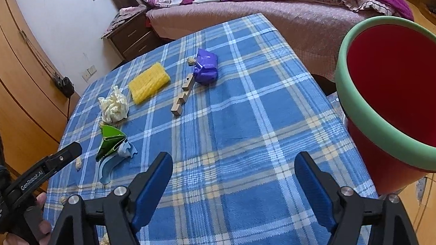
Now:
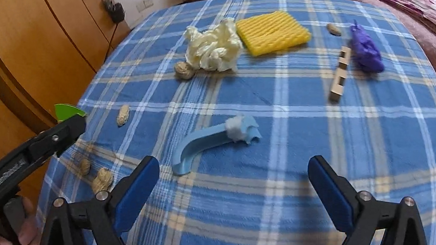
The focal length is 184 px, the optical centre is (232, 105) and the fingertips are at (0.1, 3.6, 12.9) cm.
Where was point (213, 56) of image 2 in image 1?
[110, 113]
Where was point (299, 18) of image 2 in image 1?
[170, 62]
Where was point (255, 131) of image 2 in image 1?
[134, 149]
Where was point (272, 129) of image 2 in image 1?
[142, 145]
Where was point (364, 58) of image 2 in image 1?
[195, 77]
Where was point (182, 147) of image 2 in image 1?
[101, 167]
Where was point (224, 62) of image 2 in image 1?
[119, 115]
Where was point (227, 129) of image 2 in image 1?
[118, 153]
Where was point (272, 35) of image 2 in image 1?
[146, 86]
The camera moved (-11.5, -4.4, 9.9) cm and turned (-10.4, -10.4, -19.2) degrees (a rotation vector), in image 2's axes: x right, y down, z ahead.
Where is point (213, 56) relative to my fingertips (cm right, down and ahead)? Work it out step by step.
Same point in image 1: (110, 113)
Lens distortion: too large to triangulate
Estimated depth: about 17.0 cm
Right of the camera: about -1.8 cm
Down from the camera: about -4.7 cm
Offset = (right, down, depth) - fingertips = (-1.8, -4.7, 17.0) - (0.1, 3.6, 12.9) = (-1.9, -8.3, 4.1) cm
Between the fingers? no
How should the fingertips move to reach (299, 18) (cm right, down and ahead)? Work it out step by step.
Same point in image 1: (170, 62)
Lens distortion: too large to triangulate
Estimated depth: about 24.0 cm
Right of the camera: about 10.0 cm
Down from the camera: about -13.1 cm
Offset = (right, down, depth) - fingertips = (10.0, -13.1, 24.0) - (0.1, 3.6, 12.9) = (9.9, -16.7, 11.1) cm
Between the fingers? no
